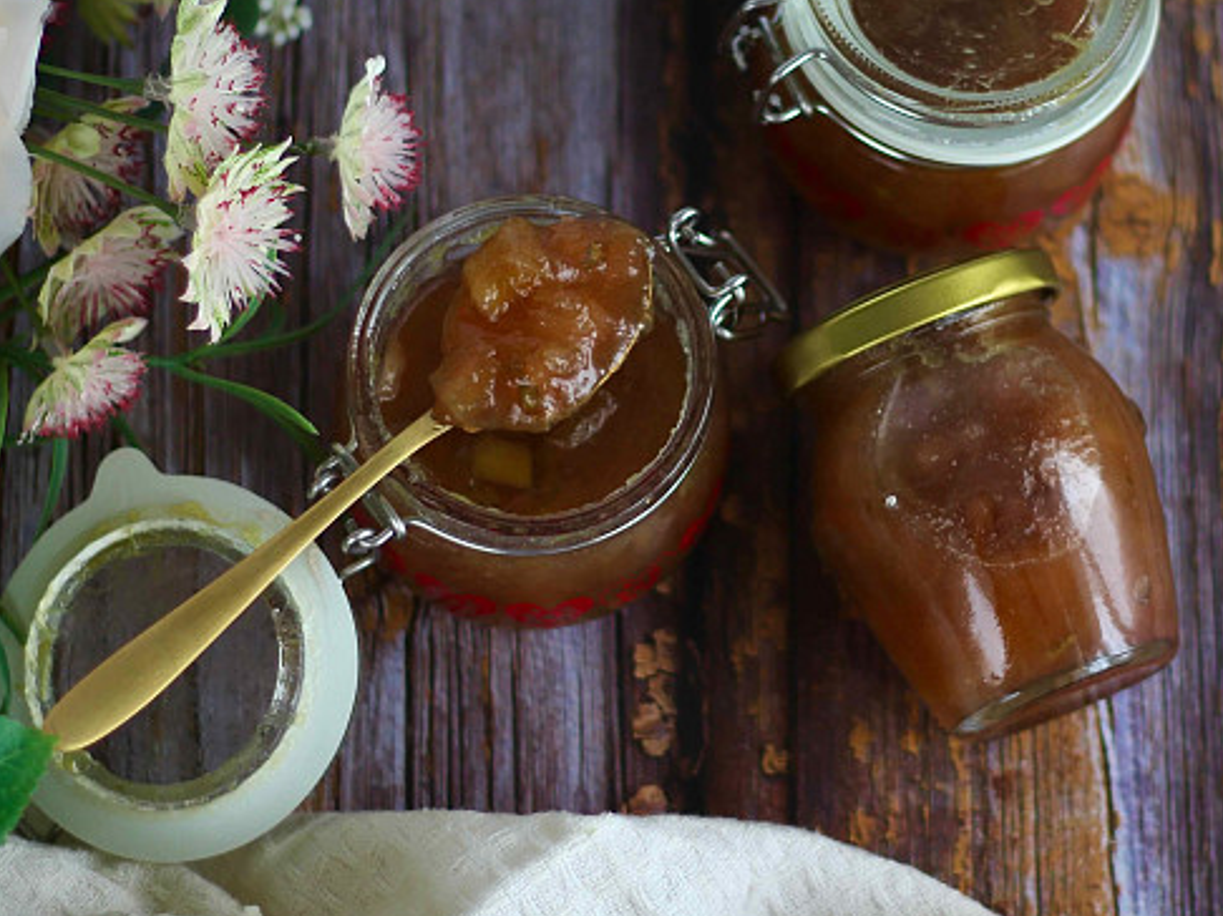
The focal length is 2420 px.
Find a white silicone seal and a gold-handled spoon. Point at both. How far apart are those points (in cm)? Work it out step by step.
White silicone seal: at (293, 705), depth ≈ 46.6 cm
Gold-handled spoon: at (285, 544), depth ≈ 44.6 cm
Difference in the image plane ≈ 3.2 cm
Depth difference = 46.6 − 44.6 = 2.0 cm
Straight-line distance = √(difference in the image plane² + depth difference²) = √(3.2² + 2.0²) = 3.8 cm
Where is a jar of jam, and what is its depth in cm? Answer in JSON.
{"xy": [982, 497], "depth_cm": 47.2}
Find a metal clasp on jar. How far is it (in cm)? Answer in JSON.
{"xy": [786, 66], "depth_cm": 47.1}
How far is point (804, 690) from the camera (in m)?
0.516
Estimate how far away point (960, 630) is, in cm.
47.7
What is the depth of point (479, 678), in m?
0.512
